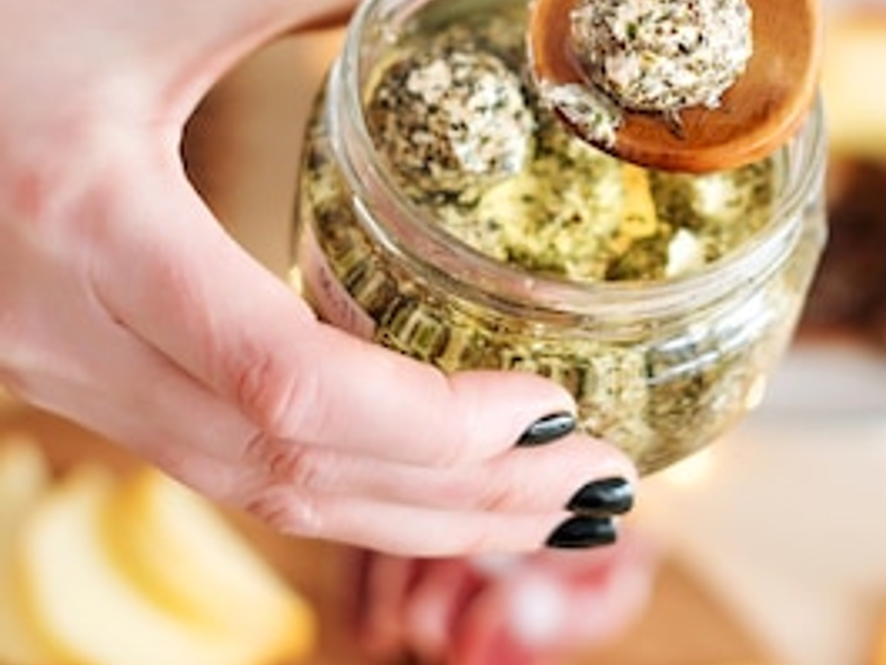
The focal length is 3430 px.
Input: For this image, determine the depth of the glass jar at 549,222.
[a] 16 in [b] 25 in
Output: [b] 25 in
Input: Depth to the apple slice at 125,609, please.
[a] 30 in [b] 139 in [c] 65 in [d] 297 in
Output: [a] 30 in
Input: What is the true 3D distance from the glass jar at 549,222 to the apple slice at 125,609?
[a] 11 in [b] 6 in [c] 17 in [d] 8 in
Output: [d] 8 in
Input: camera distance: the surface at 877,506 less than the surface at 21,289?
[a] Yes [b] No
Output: [b] No
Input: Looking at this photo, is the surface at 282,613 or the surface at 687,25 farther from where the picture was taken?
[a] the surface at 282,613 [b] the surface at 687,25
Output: [a] the surface at 282,613
